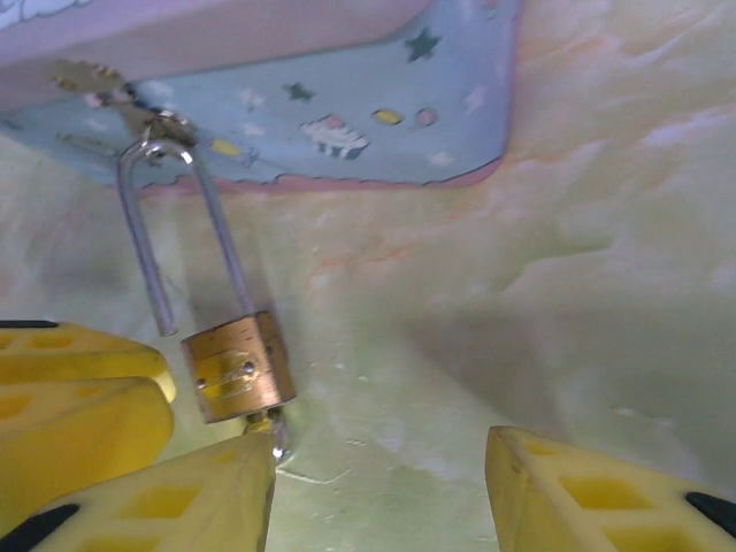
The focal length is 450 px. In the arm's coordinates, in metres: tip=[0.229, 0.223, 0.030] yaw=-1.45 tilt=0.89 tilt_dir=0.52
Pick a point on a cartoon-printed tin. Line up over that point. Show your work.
Cartoon-printed tin: at (317, 94)
Going straight down, the gripper lands at: (416, 450)
Gap right in the picture ≈ 0.001 m
Gap up in the picture ≈ 0.071 m
Picture right, in the arm's axes = (cos(yaw), sin(yaw)) = (cos(-1.45), sin(-1.45)) = (0.121, -0.993)
Picture up, in the arm's axes = (-sin(yaw), cos(yaw)) = (0.993, 0.121)
Move = gap right × picture right + gap up × picture up = 0.001 × (0.121, -0.993) + 0.071 × (0.993, 0.121) = (0.071, 0.008) m
Target = tip + move = (0.229, 0.223) + (0.071, 0.008) = (0.300, 0.231) m
Length of the move = √(0.071² + 0.008²) = 0.071 m
Lined up before moving (within 0.02 m)? 0.071 ≥ 0.02, so no
